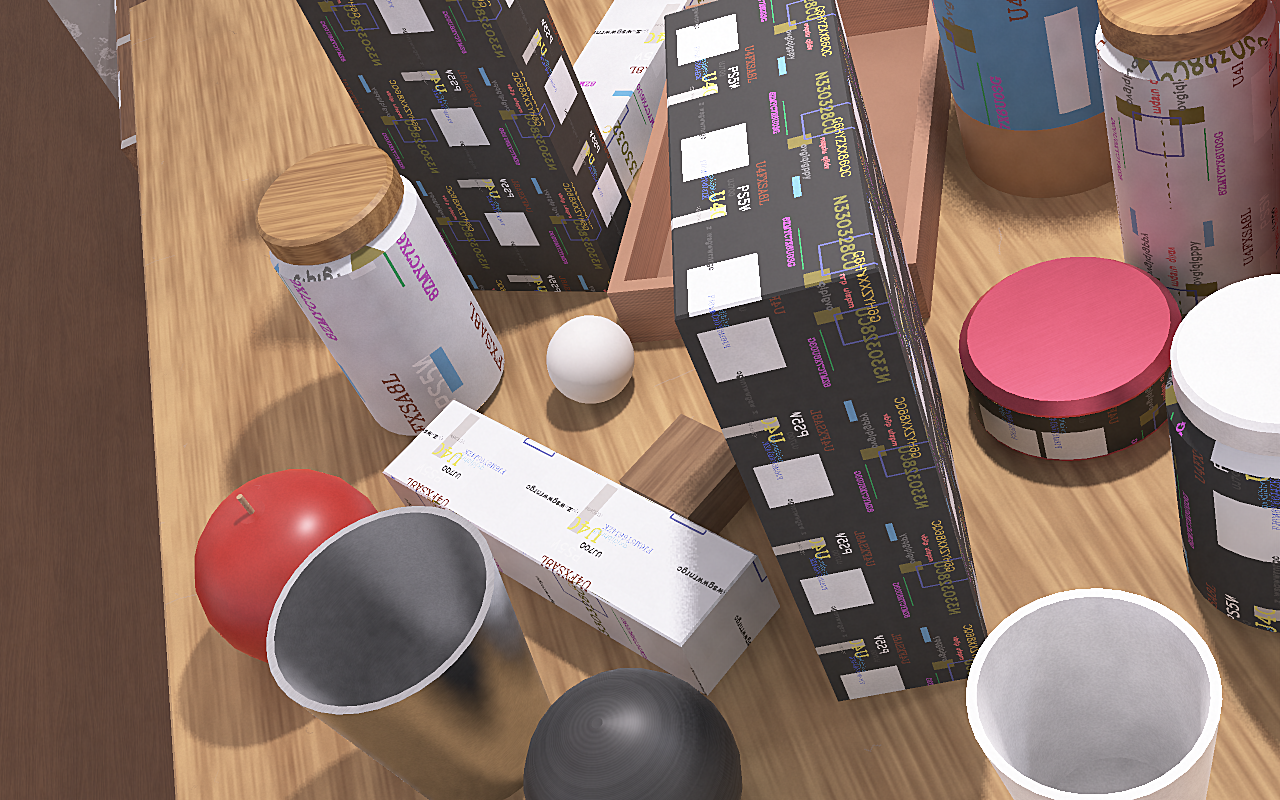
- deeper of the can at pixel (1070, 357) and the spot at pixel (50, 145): the spot at pixel (50, 145)
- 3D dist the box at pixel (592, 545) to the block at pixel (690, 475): 5cm
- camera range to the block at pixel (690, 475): 64cm
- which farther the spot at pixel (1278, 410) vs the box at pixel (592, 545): the box at pixel (592, 545)
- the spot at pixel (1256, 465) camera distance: 47cm
